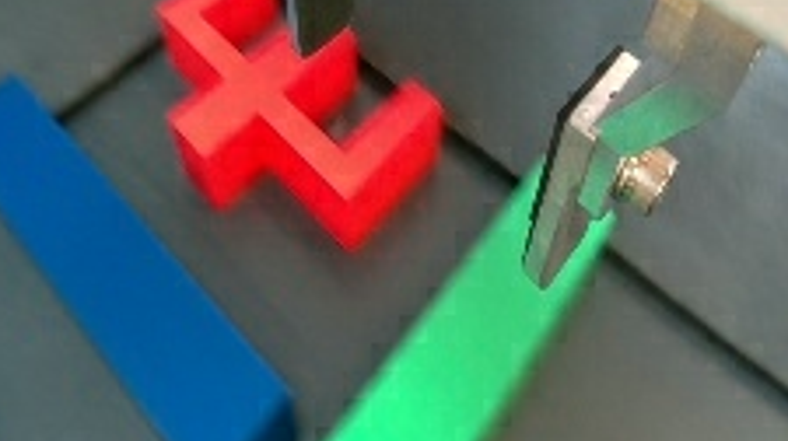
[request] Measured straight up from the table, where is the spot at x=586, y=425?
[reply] 0.0 cm
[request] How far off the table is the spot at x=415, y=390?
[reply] 3.6 cm
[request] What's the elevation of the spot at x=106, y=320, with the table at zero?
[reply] 3.7 cm
